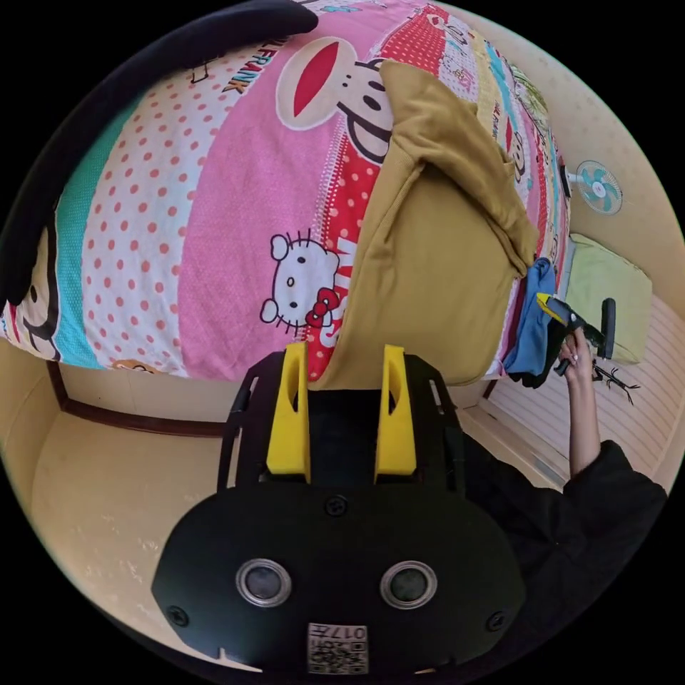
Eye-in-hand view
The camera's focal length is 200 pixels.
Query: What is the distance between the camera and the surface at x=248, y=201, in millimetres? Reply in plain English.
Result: The depth of the surface at x=248, y=201 is 132 mm.
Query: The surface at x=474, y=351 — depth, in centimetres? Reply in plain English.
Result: Seen from the camera, the surface at x=474, y=351 lies at a depth of 37.9 cm.
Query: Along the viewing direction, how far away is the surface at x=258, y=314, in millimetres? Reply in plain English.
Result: The z-distance from the camera to the surface at x=258, y=314 is 174 mm.
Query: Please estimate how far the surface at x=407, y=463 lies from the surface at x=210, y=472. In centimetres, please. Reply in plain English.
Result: The Euclidean distance from the surface at x=407, y=463 to the surface at x=210, y=472 measures 99.5 cm.
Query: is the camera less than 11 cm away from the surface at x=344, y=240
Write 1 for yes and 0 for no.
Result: 0
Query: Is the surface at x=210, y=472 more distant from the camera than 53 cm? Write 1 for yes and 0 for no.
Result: 1
